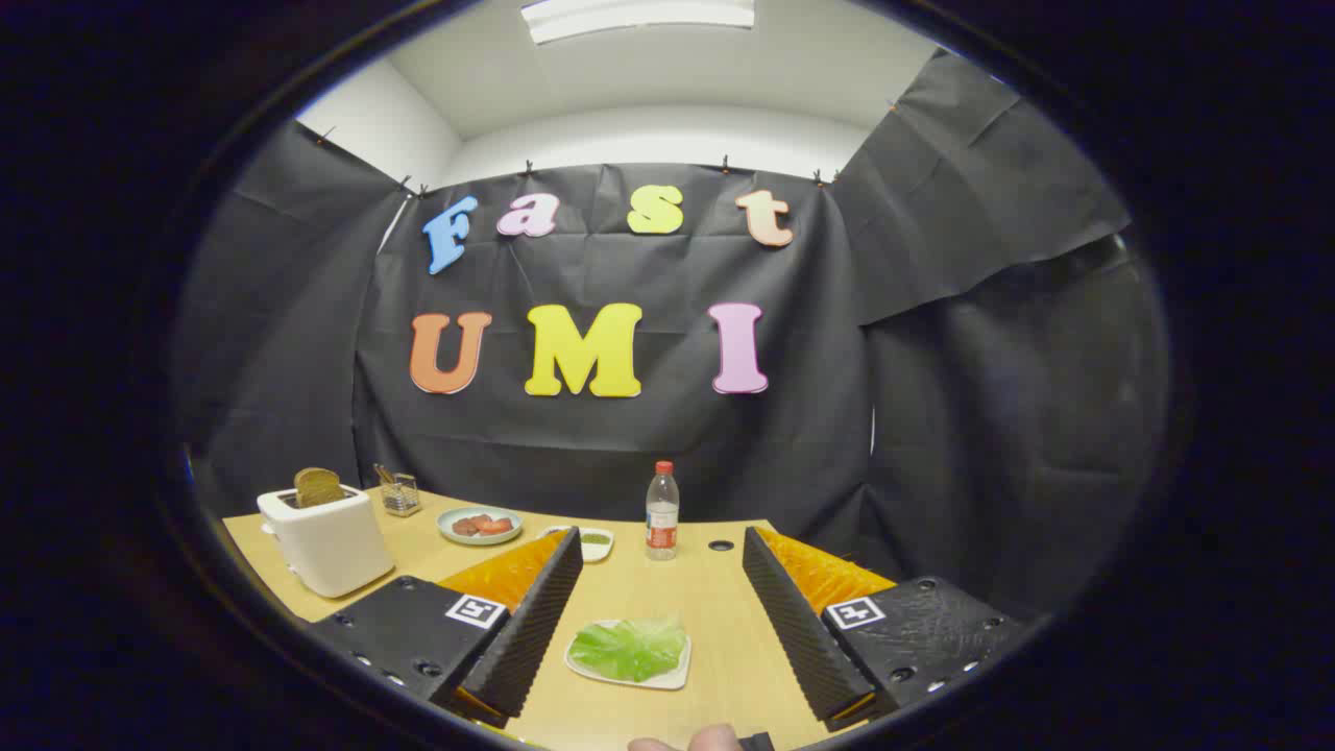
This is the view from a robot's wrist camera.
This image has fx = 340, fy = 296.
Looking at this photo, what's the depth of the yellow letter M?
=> about 100.3 cm
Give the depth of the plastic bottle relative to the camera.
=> about 58.0 cm
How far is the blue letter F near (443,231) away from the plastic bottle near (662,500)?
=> about 137.5 cm
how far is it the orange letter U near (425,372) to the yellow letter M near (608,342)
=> about 68.1 cm
